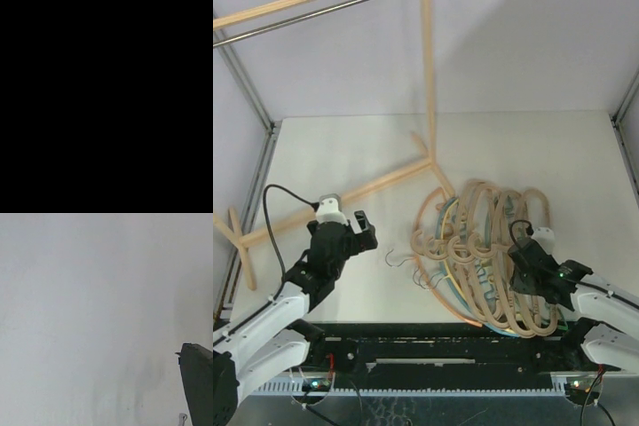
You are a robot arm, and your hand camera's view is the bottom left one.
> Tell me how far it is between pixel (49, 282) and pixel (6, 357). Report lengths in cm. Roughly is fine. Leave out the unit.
5
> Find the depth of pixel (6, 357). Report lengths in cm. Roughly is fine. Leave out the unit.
23
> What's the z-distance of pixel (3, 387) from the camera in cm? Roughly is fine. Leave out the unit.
23
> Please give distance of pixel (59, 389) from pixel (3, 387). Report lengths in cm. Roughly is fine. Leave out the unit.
3
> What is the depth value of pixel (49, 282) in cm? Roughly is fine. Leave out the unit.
25
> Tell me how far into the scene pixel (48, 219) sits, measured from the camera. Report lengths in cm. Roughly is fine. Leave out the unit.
26
